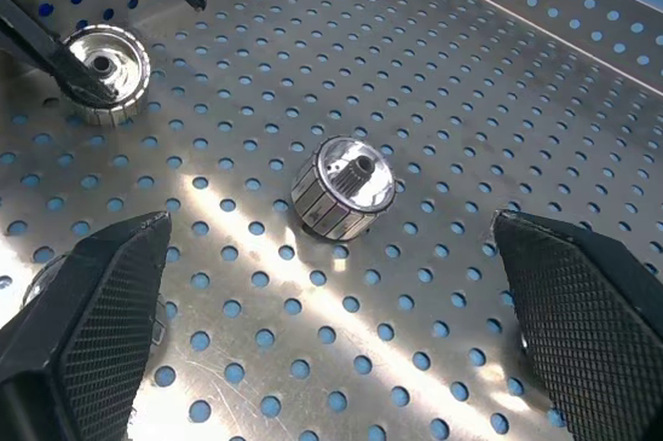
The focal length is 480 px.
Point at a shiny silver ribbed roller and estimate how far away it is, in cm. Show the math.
Location: (344, 185)
Edges: (306, 225), (379, 152)
Apparent size = sqrt((379 - 306)^2 + (225 - 152)^2) = 103 px
Real size ≈ 4.9 cm
Depth = focal length * real size / apparent size = 480 * 4.9 / 103 = 22.8 cm
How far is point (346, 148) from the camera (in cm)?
22.5
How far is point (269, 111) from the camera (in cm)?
28.5
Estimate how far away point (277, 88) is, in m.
0.299
